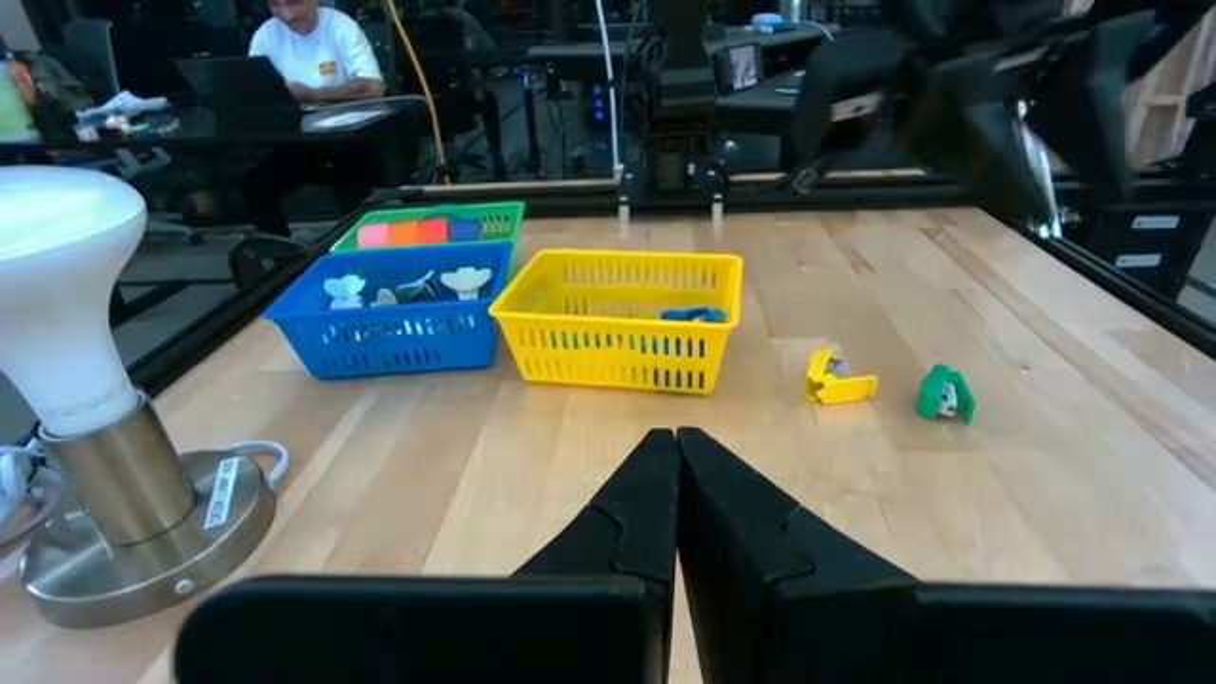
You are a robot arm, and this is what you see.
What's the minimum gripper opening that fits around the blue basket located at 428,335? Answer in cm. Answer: around 13.8 centimetres
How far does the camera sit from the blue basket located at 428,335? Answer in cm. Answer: around 40.7 centimetres
